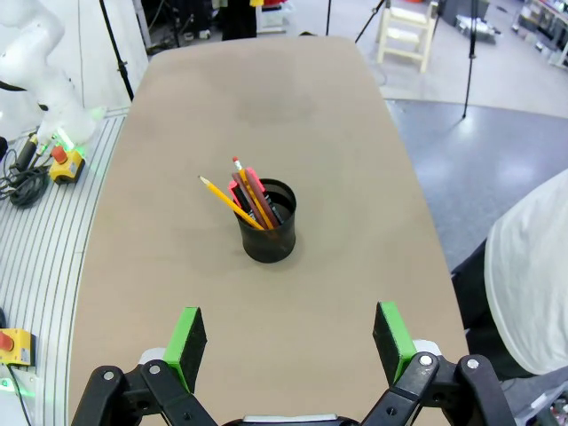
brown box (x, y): brown box not visible
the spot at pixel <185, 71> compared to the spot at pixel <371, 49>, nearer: the spot at pixel <185, 71>
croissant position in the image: no croissant in this image
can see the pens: YES
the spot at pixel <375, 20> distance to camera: 292.4 centimeters
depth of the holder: 41.1 centimeters
